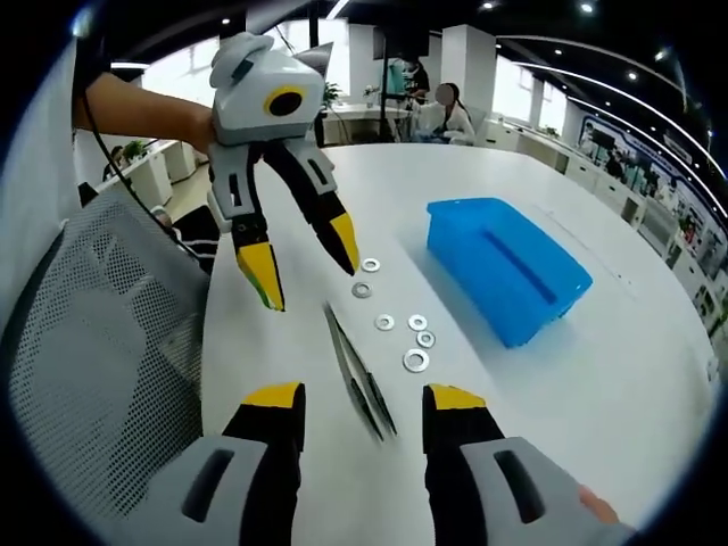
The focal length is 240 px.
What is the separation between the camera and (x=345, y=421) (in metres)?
0.138

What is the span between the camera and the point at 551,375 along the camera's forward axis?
5.90 inches

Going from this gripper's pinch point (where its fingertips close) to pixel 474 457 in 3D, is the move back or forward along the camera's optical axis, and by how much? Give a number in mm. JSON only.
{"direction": "back", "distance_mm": 76}

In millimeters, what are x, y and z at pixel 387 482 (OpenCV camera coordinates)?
(13, 124, 106)

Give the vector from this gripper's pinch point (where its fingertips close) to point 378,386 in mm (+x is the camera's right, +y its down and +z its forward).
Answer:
(5, 14, 32)

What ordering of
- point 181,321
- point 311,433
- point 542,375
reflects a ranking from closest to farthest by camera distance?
point 311,433
point 542,375
point 181,321

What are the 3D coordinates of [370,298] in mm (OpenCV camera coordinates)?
(4, 18, 216)

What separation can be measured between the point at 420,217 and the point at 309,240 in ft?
0.504

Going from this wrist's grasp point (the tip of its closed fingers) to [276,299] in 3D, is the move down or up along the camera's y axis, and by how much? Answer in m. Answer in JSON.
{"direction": "up", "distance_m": 0.048}

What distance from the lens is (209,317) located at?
0.634 ft

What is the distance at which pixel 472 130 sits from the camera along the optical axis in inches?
71.56

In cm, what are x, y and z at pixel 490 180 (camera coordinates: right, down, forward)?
(28.9, -22.7, 46.9)

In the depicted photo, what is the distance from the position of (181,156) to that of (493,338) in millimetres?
4289

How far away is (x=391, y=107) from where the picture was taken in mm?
1849

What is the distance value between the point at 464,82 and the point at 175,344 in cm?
444.4

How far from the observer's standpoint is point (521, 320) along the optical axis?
0.504ft

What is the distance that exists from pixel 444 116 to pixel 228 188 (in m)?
2.414

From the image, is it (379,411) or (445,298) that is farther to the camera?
(445,298)

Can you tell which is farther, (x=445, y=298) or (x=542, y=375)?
(x=445, y=298)

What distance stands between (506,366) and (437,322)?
2.85 inches

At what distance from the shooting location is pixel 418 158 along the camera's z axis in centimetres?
54.5

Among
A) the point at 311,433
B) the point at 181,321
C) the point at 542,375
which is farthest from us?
the point at 181,321

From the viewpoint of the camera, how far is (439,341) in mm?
183

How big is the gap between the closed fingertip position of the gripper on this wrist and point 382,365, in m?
0.044

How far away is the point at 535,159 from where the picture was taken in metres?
0.797

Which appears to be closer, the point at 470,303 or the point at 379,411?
the point at 379,411

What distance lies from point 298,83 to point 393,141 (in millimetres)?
2287
